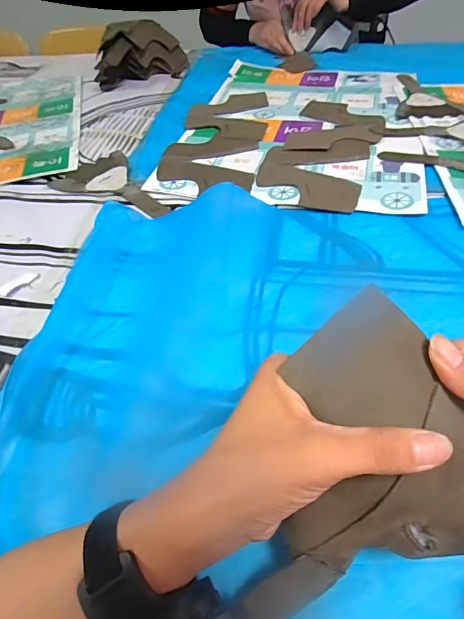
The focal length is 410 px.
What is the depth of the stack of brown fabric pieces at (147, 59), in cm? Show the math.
Edges: (96, 59), (188, 59)
Physical span ≈ 19.9 cm
Span in pixels = 188 − 96 = 92 px
Depth = focal length × physical span / span in pixels = 410 × 19.9 / 92 = 88.7 cm
